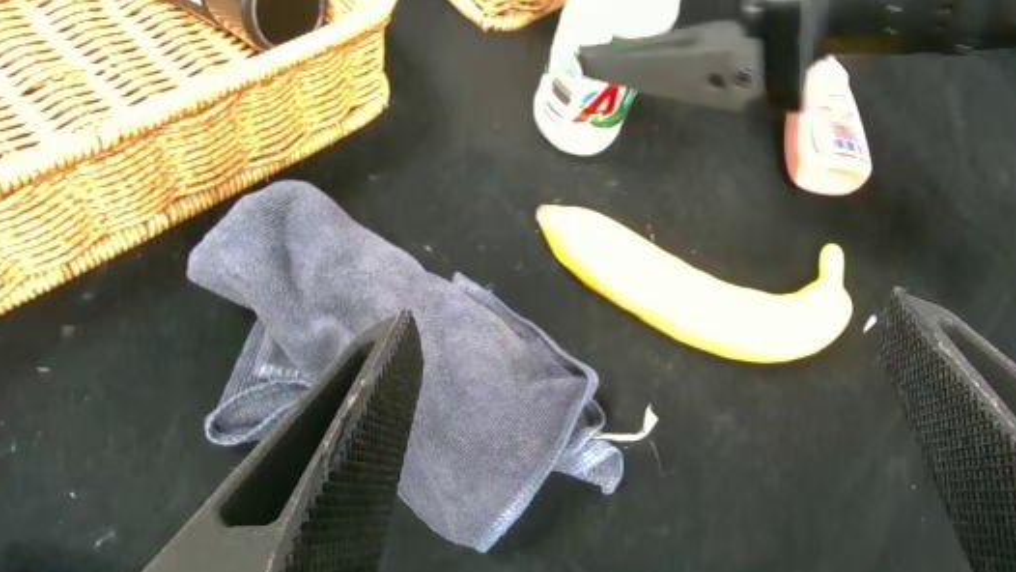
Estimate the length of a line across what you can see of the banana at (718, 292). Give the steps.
True size ≈ 15.8 cm
Edge pixels: (570, 271), (851, 312)
Size in the image = sqrt((851 - 570)^2 + (312 - 271)^2) = 284 px
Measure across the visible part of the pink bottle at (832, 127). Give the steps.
True size ≈ 5.2 cm
Edge pixels: (784, 139), (861, 120)
Size in the image = sqrt((861 - 784)^2 + (139 - 120)^2) = 79 px
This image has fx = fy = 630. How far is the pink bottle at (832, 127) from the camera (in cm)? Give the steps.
Distance = focal length * true size / size in the image = 630 * 5.2 / 79 = 41.5 cm
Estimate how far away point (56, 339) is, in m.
0.246
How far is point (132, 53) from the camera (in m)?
0.293
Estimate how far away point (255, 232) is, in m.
0.245
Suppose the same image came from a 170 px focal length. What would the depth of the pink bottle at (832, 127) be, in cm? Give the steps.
Distance = focal length * true size / size in the image = 170 * 5.2 / 79 = 11.2 cm
